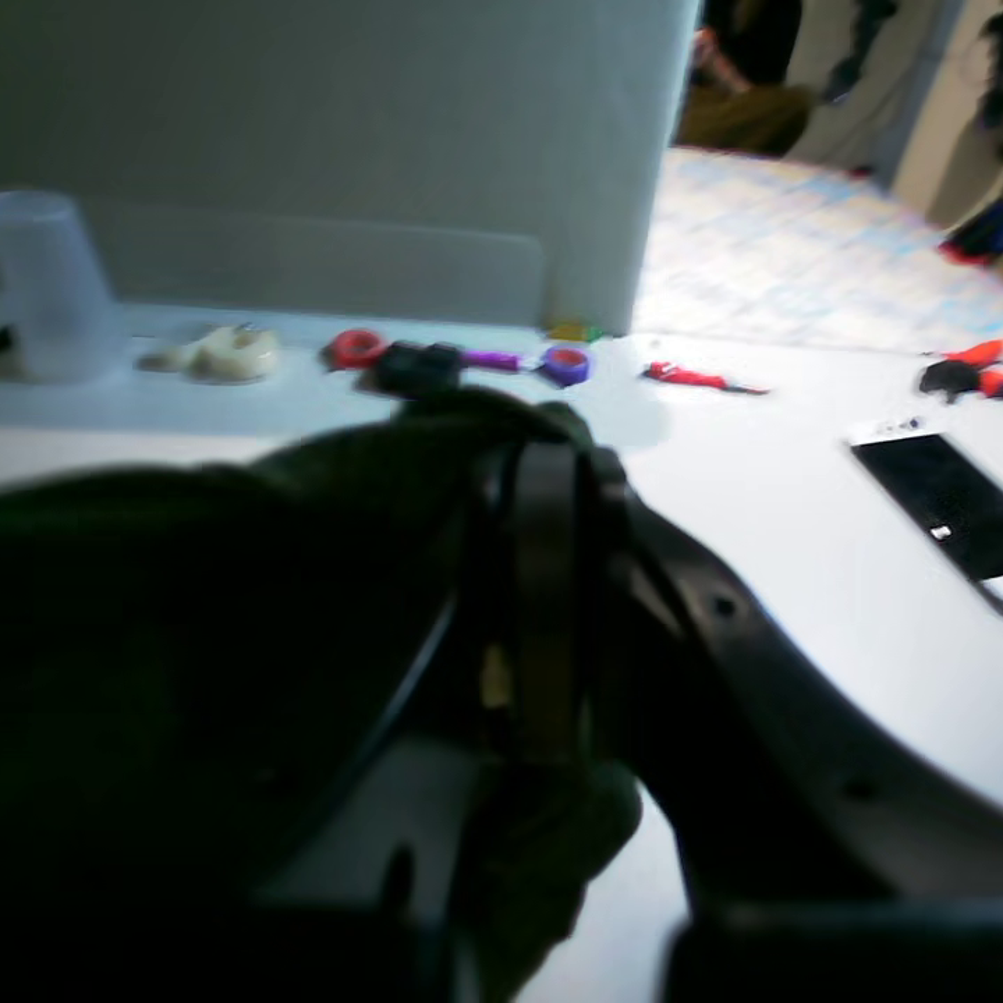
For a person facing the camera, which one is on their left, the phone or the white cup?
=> the phone
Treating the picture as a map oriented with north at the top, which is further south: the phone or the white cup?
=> the phone
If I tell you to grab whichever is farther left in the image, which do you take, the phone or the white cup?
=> the white cup
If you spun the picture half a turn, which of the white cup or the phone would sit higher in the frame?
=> the phone
